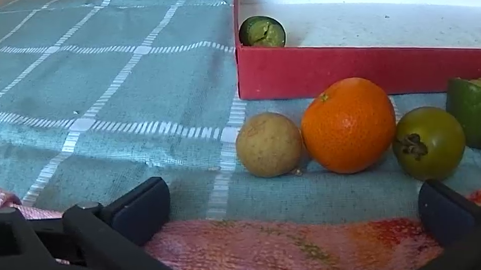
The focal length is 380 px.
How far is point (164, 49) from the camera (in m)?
0.28
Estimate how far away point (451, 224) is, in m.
0.11
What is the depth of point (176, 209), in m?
0.15
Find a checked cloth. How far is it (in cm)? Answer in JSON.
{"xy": [100, 74], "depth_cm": 24.6}
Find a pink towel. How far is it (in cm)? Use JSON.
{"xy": [305, 243], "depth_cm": 12.2}
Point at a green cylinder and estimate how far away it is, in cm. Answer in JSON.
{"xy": [474, 110], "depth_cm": 18.2}
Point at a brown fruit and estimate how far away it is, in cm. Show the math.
Position in the image: (269, 143)
Opposite edges: (236, 154), (301, 136)
Span in the image = √((301 - 236)² + (154 - 136)²) = 67 px
Actual span ≈ 2.9 cm
Depth = focal length × actual span / span in the image = 380 × 2.9 / 67 = 16.4 cm
